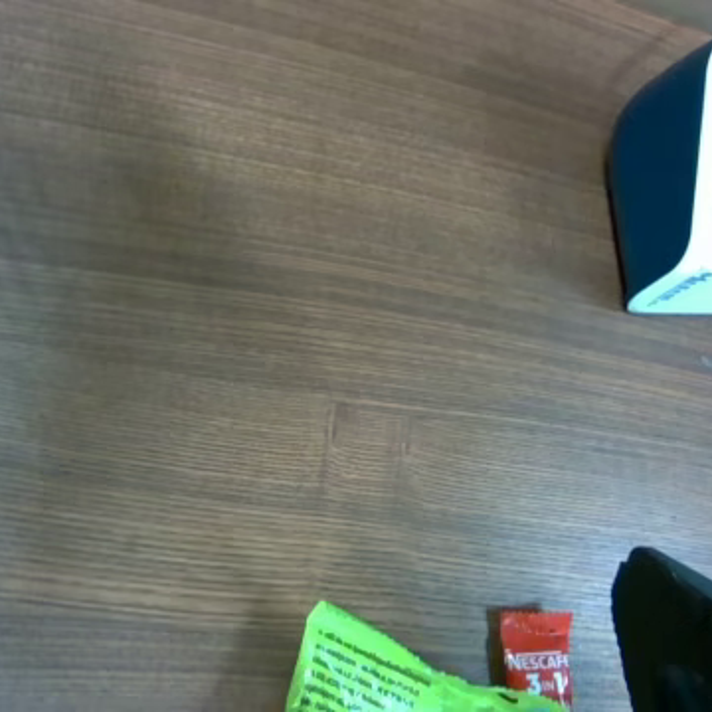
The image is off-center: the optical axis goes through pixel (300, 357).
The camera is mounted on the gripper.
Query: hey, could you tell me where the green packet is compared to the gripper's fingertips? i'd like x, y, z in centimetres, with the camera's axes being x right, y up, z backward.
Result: (2.5, -8.8, -15.0)
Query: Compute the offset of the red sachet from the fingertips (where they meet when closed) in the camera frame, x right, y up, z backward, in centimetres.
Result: (10.6, -9.0, -19.3)
